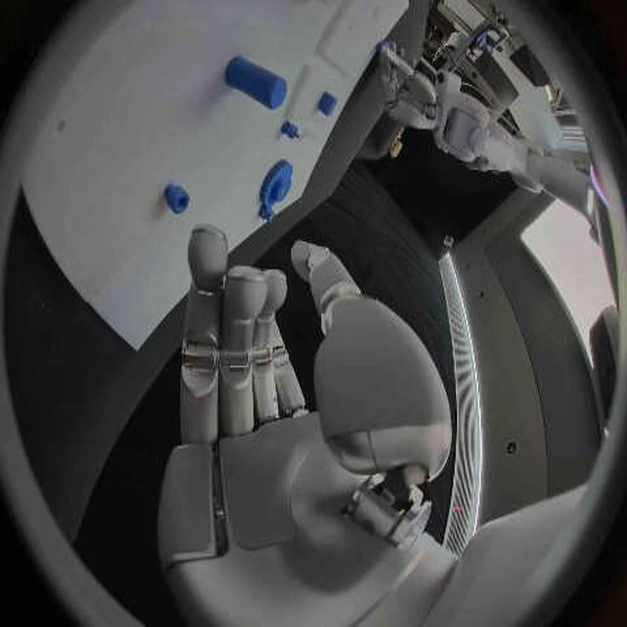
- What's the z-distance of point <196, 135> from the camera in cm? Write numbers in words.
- eight centimetres
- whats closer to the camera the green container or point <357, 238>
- no green container in view
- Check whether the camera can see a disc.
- yes
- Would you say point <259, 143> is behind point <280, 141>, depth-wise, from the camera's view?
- no
